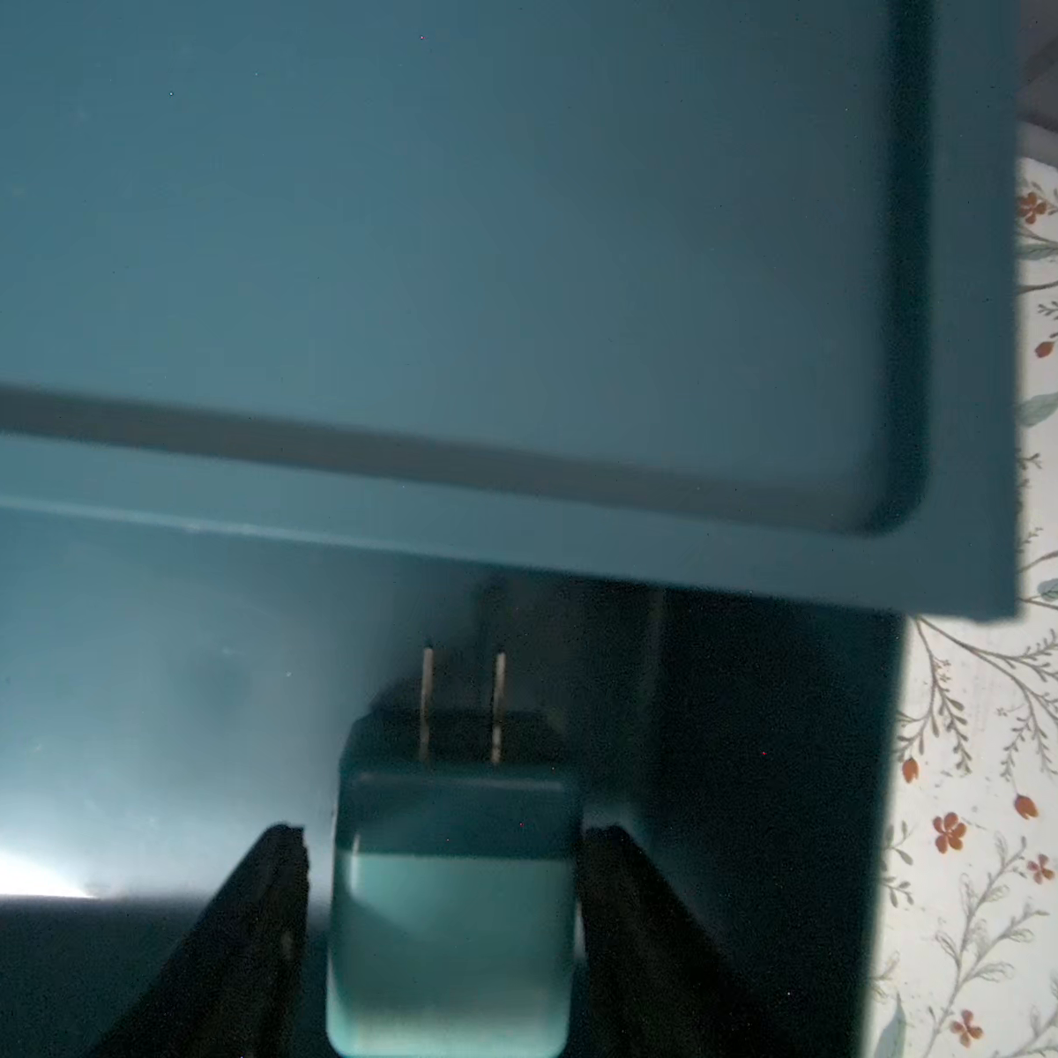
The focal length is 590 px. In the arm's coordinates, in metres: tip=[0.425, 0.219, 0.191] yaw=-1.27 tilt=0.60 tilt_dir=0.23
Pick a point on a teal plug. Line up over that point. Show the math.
Teal plug: pixel (452, 897)
Spot straight below the gripper: (460, 859)
Error right in the picture ≈ -0.002 m
Error up in the picture ≈ -0.003 m
Picture right, in the arm's axes = (cos(yaw), sin(yaw)) = (cos(-1.27), sin(-1.27)) = (0.296, -0.955)
Picture up, in the arm's axes = (-sin(yaw), cos(yaw)) = (0.955, 0.296)
Move = error right × picture right + error up × picture up = -0.002 × (0.296, -0.955) + (-0.003) × (0.955, 0.296) = (-0.003, 0.001) m
New position = tip + move = (0.425, 0.219) + (-0.003, 0.001) = (0.422, 0.220) m
Length of the move = √((-0.003)² + 0.001²) = 0.003 m
Lined up before the move (within 0.02 m)? 0.003 < 0.02, so yes
